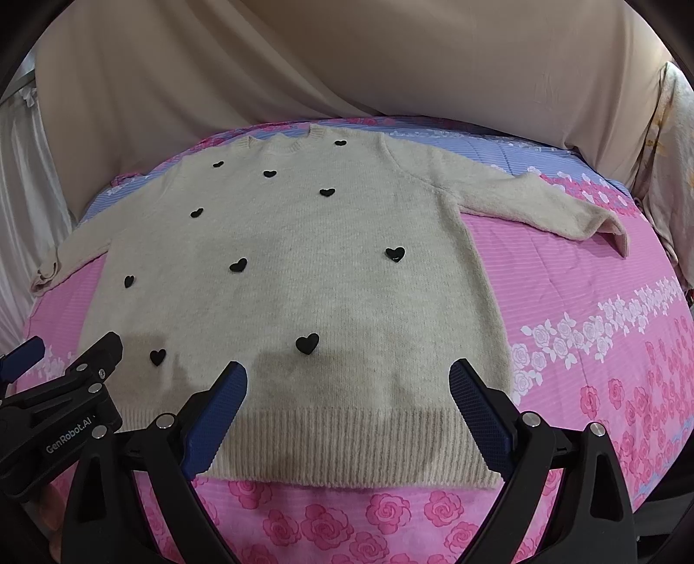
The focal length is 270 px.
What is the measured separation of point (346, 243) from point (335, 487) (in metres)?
0.231

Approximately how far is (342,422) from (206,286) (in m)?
0.191

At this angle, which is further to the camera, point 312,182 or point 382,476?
point 312,182

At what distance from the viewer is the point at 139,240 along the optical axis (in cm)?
30.1

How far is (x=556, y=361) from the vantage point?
0.203 meters

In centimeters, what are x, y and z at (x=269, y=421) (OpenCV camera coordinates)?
(-6.1, 9.8, 18.1)

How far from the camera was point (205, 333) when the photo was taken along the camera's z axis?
0.222m

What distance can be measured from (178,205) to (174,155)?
320mm

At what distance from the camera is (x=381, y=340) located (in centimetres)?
21.9

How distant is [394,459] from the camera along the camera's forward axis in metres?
0.165

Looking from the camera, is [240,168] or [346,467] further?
[240,168]

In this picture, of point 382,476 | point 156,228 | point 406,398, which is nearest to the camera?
point 382,476

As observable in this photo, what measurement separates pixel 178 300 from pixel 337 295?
171mm

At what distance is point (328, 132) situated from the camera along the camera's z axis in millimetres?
418

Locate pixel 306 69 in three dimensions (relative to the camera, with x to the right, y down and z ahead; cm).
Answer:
(-8.5, -44.8, 39.4)

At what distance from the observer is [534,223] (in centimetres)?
30.0

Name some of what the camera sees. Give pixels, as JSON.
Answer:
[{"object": "pink bedsheet", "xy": [585, 329]}]

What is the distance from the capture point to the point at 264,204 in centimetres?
32.6
